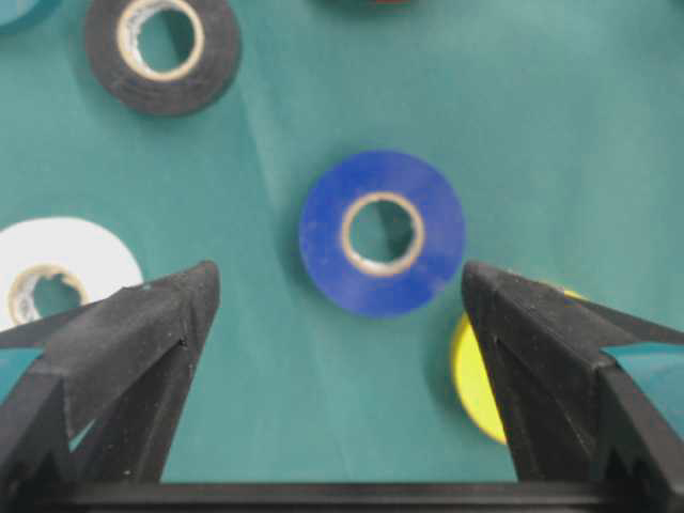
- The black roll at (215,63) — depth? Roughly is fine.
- roughly 30 centimeters
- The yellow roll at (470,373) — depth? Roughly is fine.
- roughly 31 centimeters
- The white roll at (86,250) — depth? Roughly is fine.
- roughly 31 centimeters
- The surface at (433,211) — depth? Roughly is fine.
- roughly 31 centimeters
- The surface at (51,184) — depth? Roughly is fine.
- roughly 32 centimeters
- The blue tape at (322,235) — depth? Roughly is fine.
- roughly 31 centimeters
